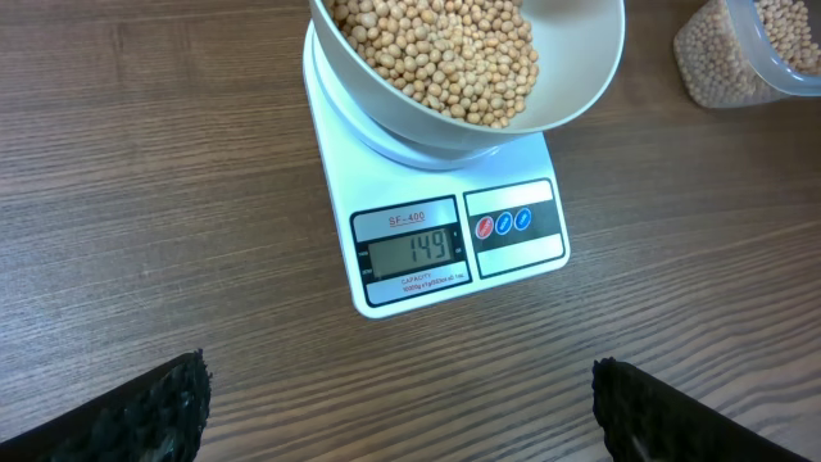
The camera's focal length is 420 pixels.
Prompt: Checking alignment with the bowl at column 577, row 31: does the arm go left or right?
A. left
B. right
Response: B

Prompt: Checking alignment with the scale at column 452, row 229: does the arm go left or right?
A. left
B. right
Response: B

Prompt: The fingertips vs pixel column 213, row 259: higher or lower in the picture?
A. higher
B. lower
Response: B

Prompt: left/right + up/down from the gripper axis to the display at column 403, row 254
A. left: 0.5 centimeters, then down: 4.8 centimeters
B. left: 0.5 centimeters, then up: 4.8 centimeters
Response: A

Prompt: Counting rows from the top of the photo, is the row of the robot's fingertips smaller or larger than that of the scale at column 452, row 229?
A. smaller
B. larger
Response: B

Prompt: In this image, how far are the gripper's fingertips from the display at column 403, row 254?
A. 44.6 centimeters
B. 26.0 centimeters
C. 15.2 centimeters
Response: C

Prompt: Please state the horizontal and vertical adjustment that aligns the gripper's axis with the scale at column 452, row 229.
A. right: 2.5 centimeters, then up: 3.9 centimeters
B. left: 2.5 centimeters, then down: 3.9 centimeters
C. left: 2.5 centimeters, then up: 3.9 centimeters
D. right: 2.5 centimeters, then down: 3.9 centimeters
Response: D

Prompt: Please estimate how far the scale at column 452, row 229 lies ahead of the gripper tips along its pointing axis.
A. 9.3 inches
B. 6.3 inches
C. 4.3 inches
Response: B

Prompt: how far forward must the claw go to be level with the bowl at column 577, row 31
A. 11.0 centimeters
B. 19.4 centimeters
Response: B

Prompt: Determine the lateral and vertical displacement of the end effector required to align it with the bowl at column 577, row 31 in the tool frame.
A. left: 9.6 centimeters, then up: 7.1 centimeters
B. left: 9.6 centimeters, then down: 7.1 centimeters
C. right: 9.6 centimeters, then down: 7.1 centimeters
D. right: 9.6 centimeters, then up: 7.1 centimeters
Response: D

